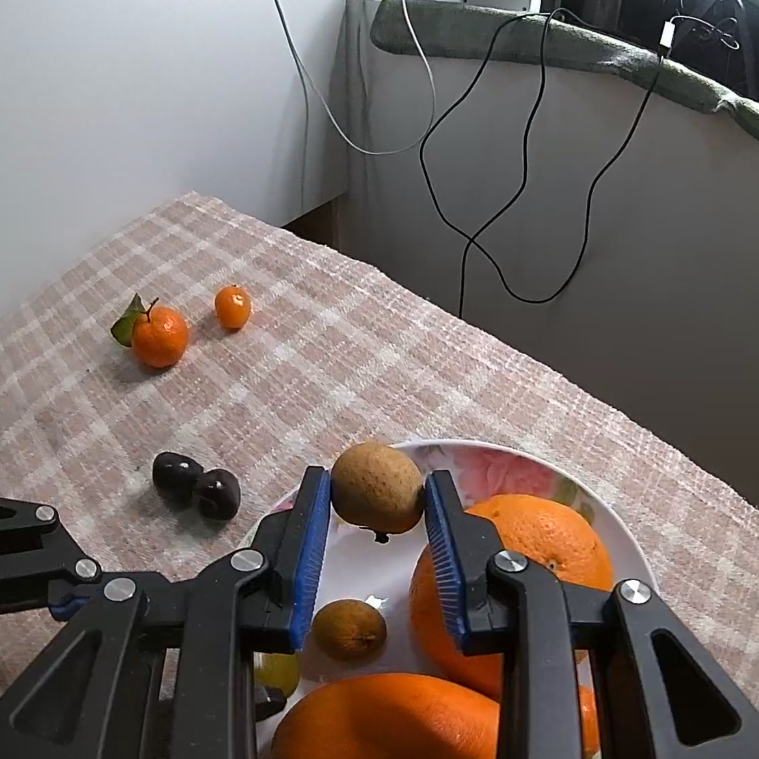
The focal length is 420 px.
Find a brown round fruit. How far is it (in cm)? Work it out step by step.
Position in the image: (377, 486)
Edge pixels: (358, 526), (399, 450)
Span in the image = √((399 − 358)² + (526 − 450)²) = 86 px
Actual span ≈ 2.6 cm
Distance = focal length × actual span / span in the image = 420 × 2.6 / 86 = 12.7 cm
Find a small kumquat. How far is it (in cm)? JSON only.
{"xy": [234, 307], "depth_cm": 25.6}
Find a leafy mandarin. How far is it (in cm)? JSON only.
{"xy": [160, 336], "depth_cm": 22.8}
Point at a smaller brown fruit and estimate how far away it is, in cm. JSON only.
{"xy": [350, 628], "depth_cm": 13.2}
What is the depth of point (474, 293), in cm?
59.1
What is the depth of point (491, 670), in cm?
10.0
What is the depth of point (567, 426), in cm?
22.1
